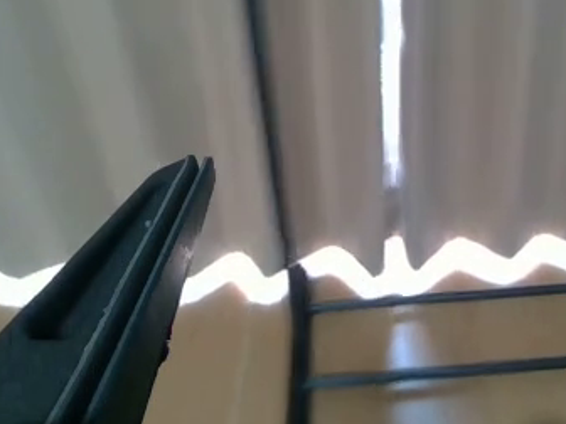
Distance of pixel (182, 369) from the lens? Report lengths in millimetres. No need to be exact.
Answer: The camera is 992 mm from pixel (182, 369).
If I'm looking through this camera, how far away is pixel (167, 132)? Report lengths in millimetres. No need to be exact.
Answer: Roughly 943 mm from the viewpoint.
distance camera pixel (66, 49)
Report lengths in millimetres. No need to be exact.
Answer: 910 mm from the camera.
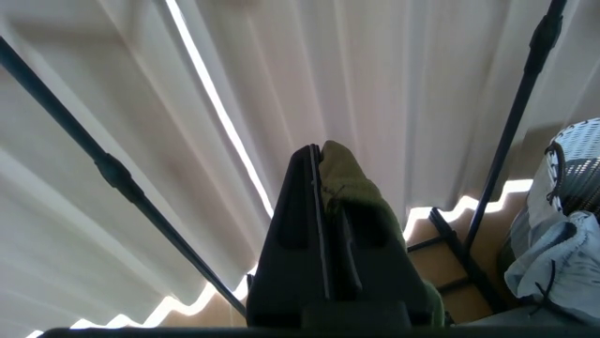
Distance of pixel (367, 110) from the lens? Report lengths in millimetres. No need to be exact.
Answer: The camera is 773 mm from pixel (367, 110).
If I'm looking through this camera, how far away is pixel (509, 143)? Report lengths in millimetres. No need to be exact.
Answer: Roughly 674 mm from the viewpoint.
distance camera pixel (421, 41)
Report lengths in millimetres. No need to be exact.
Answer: 669 mm from the camera.
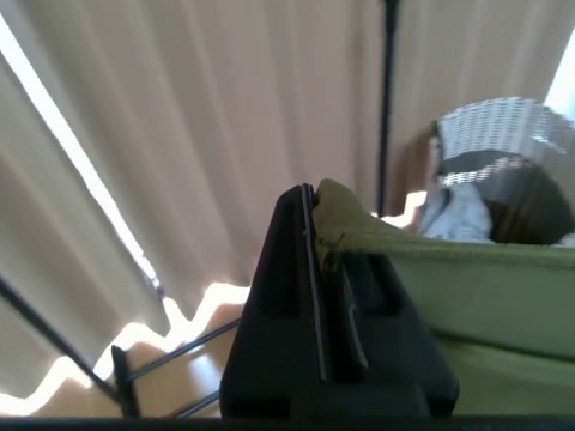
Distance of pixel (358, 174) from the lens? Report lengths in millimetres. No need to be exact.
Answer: The camera is 1125 mm from pixel (358, 174).
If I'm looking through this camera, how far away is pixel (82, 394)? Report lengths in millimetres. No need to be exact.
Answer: Roughly 1044 mm from the viewpoint.
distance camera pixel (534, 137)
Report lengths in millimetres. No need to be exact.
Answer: 1005 mm from the camera.
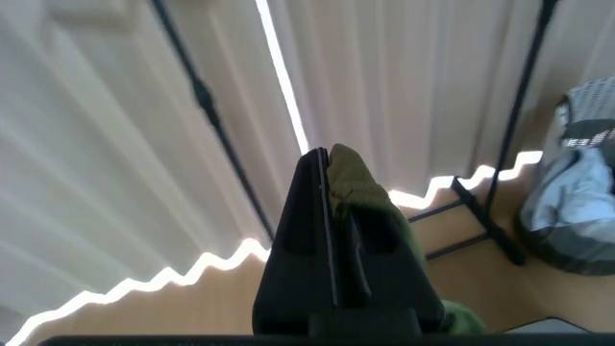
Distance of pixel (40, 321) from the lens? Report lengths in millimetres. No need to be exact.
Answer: The camera is 1305 mm from pixel (40, 321).
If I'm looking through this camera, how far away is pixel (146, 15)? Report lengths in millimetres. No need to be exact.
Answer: Roughly 624 mm from the viewpoint.
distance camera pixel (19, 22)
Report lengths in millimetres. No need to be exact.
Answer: 616 mm from the camera.
